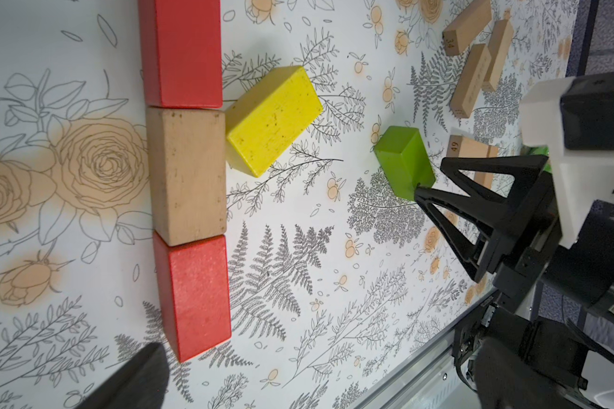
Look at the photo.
Tell me how wide the green block at (401, 153) is.
a) 15 cm
b) 4 cm
c) 8 cm
d) 31 cm
Answer: b) 4 cm
Please report the distance between the lens and the tan block at (185, 134).
a) 4 cm
b) 8 cm
c) 2 cm
d) 14 cm
Answer: d) 14 cm
Which sits further from the lens, the yellow block at (279, 106) or the green block at (401, 153)?
a) the yellow block
b) the green block
Answer: b) the green block
